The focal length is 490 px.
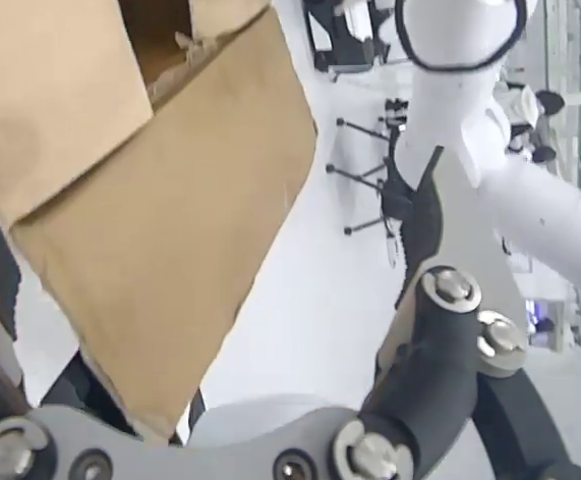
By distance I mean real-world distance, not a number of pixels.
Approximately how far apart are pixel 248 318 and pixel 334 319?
105.9cm

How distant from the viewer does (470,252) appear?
0.106 meters

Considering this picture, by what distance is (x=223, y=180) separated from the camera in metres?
0.281

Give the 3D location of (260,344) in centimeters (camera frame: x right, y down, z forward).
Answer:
(-14.3, 48.1, 243.1)

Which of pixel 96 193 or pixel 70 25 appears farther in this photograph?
pixel 96 193

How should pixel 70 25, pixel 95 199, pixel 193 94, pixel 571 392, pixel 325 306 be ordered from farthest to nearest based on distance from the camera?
pixel 325 306 → pixel 571 392 → pixel 193 94 → pixel 95 199 → pixel 70 25

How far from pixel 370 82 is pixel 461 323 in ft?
13.723

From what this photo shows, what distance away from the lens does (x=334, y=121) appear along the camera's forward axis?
132.09 inches

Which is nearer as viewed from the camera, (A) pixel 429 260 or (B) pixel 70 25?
(A) pixel 429 260

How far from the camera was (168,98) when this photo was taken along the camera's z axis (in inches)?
9.39

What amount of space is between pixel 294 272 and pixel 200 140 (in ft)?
8.328

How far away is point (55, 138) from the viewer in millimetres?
163

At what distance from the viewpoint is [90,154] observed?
180 mm

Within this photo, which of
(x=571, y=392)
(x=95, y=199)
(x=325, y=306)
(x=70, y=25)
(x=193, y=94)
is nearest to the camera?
(x=70, y=25)

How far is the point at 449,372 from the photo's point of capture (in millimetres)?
85

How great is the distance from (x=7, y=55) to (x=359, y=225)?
3616 mm

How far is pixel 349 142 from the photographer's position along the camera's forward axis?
357.8 centimetres

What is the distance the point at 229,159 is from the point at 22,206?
0.147 meters

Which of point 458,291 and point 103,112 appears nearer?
point 458,291

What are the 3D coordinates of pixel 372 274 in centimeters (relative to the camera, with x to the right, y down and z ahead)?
(61.2, 24.6, 402.1)

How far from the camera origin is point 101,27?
0.566ft

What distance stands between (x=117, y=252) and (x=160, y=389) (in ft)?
0.223

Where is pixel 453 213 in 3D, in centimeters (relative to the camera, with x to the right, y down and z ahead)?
(3.4, -0.6, 11.2)
